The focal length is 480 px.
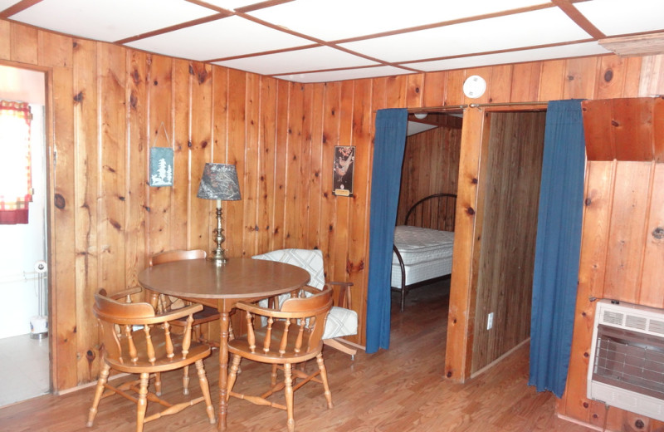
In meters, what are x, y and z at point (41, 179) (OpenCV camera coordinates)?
(-2.35, -0.30, 3.91)

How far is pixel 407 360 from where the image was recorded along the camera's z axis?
12.5 ft

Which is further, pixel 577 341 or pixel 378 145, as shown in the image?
pixel 378 145

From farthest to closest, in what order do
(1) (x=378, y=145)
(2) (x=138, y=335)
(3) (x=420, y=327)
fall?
(3) (x=420, y=327) → (1) (x=378, y=145) → (2) (x=138, y=335)

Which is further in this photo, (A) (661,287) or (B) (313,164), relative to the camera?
(B) (313,164)

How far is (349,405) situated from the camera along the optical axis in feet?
10.0

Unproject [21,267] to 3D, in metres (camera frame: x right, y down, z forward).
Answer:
(-2.49, 0.41, 3.87)

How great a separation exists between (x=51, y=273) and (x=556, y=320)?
3.08 metres

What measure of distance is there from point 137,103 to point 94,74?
0.31m

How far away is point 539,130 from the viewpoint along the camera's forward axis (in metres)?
4.18

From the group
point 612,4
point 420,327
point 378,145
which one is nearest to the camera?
point 612,4

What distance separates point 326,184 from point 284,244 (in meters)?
0.67

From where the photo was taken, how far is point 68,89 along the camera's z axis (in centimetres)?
286

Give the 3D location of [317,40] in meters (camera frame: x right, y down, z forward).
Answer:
(-0.08, -0.95, 2.61)

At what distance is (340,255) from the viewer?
409cm

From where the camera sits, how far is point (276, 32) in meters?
2.49

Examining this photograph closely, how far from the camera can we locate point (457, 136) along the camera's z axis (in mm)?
6992

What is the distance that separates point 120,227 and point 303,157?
5.50ft

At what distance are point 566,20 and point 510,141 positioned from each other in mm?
1679

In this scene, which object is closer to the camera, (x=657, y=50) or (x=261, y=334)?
(x=657, y=50)

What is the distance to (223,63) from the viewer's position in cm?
344

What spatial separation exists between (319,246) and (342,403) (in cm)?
149

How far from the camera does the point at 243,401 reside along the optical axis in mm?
3041
